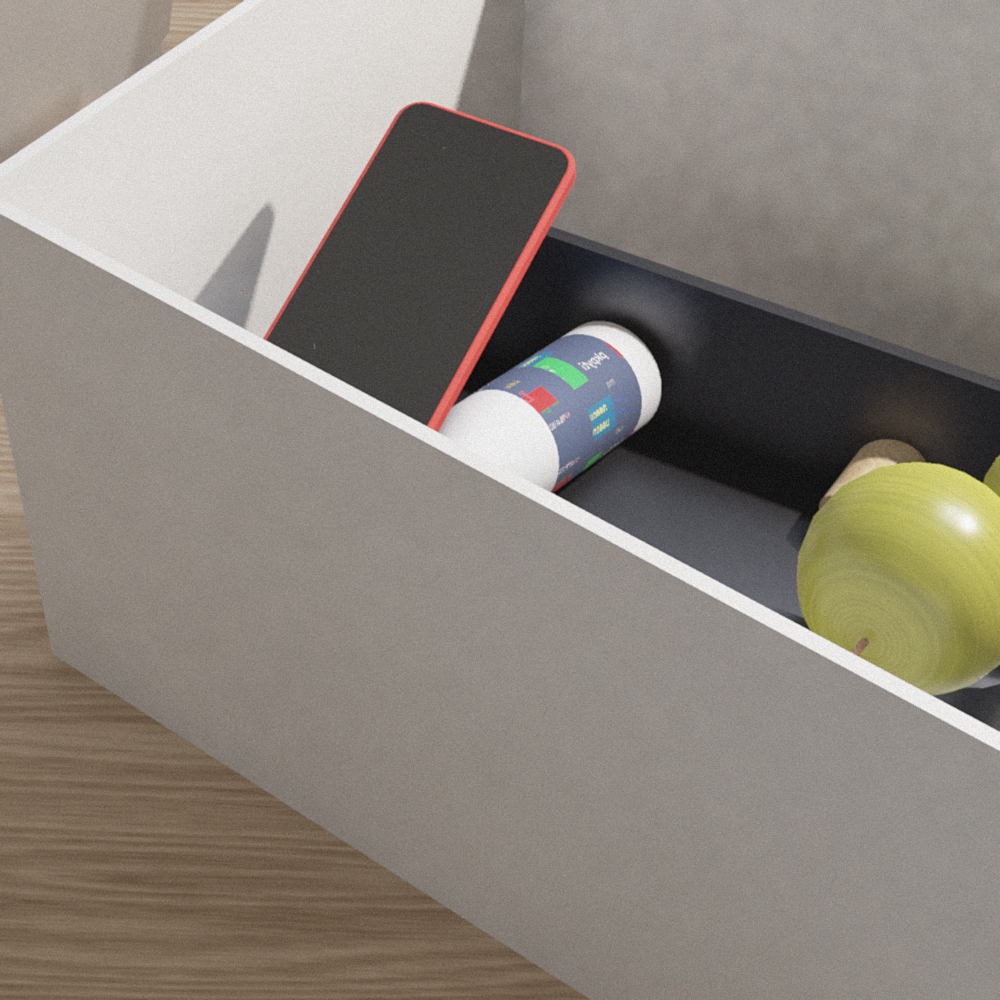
- Which lies at the greater depth: the phone at pixel (x=424, y=258) or the spot at pixel (x=753, y=113)?
[A] the phone at pixel (x=424, y=258)
[B] the spot at pixel (x=753, y=113)
- [B] the spot at pixel (x=753, y=113)
- Estimate the camera's range to the bottle at pixel (x=561, y=405).
[A] 179.1 cm
[B] 114.8 cm
[C] 73.6 cm
[D] 279.3 cm
- [C] 73.6 cm
- Checking: how far is the spot at pixel (x=712, y=143) from my camera right now?
[A] 48.7 cm
[B] 83.1 cm
[C] 28.5 cm
[D] 141.8 cm
- [B] 83.1 cm
